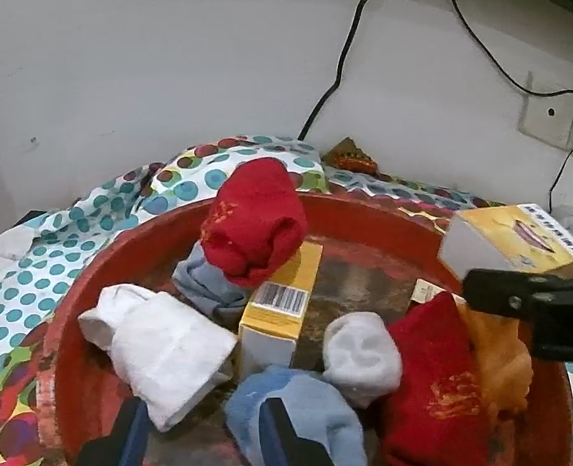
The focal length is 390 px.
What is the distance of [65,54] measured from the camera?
1.548ft

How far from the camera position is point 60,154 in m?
0.562

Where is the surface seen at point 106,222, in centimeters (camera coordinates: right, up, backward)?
(-27.2, 2.2, -54.7)

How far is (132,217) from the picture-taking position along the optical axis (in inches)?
13.38

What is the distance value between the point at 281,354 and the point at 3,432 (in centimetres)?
16.2

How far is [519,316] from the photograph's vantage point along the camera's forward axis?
0.143m

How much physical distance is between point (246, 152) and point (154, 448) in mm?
334

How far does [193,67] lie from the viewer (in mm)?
476

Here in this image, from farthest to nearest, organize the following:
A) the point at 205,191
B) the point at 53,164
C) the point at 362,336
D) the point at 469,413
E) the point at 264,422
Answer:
1. the point at 53,164
2. the point at 205,191
3. the point at 362,336
4. the point at 469,413
5. the point at 264,422

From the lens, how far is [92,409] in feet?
0.564

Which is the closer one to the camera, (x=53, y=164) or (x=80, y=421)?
(x=80, y=421)

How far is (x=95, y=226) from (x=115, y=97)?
7.93 inches

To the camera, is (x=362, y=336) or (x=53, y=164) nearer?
(x=362, y=336)

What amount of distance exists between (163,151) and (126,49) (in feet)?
0.537

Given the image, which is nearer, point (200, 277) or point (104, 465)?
point (104, 465)

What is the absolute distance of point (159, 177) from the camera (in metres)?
0.418

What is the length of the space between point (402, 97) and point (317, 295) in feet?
1.031

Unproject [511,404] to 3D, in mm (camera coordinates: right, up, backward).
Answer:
(146, -94, -194)

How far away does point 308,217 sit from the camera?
13.53 inches

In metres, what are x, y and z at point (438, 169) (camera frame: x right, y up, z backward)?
(0.213, 0.093, -0.504)

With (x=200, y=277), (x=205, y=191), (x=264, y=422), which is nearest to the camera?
(x=264, y=422)

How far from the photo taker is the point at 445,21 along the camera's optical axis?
0.402m

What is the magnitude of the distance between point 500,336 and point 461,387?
0.189 feet
